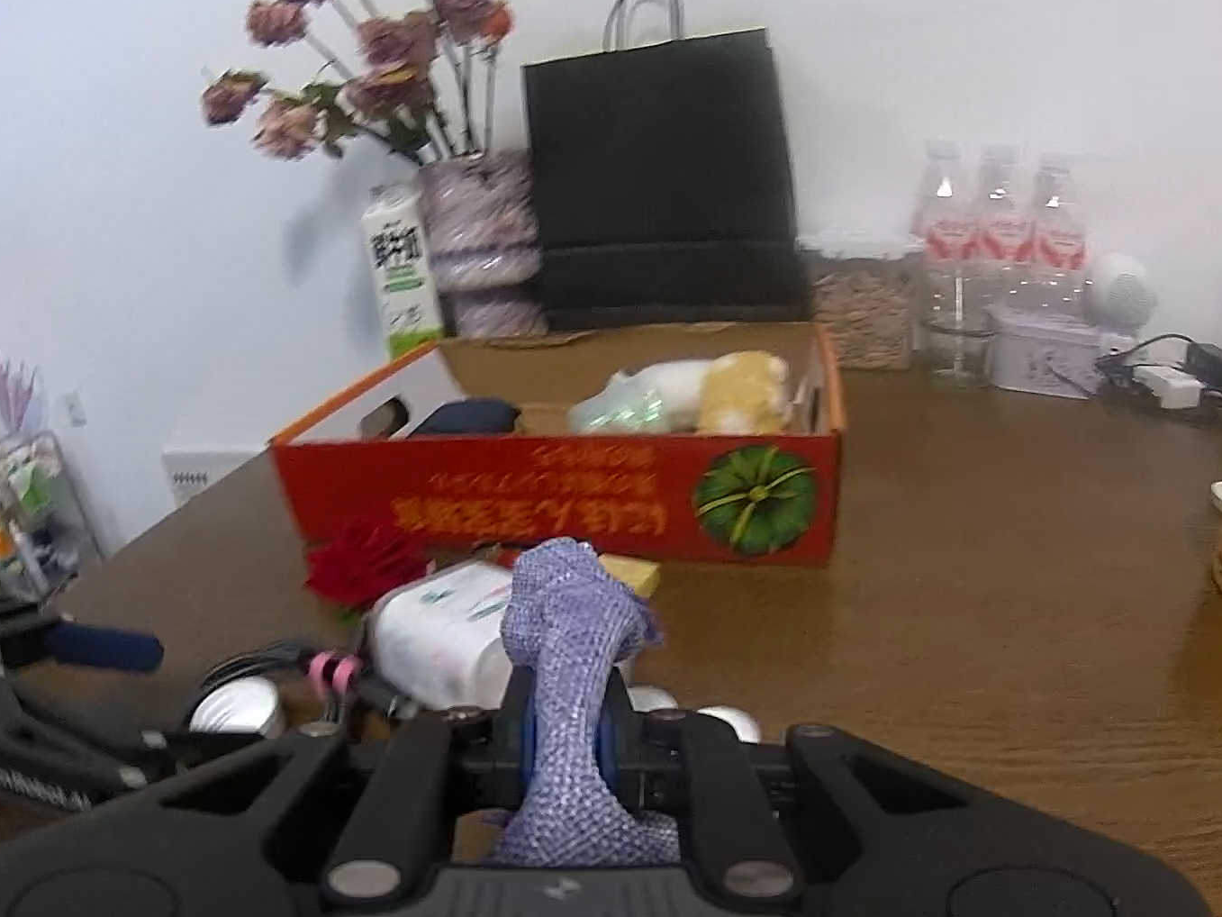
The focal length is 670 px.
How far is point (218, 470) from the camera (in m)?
1.189
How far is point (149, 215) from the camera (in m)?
0.962
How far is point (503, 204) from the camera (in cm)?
63.4
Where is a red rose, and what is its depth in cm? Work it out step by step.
Pixel: (370, 558)
Edge pixels: (312, 591), (409, 535)
Apparent size = √((409 − 312)² + (591 − 535)²) = 112 px
True size ≈ 5.5 cm
Depth = focal length × true size ÷ apparent size = 670 × 5.5 ÷ 112 = 32.9 cm
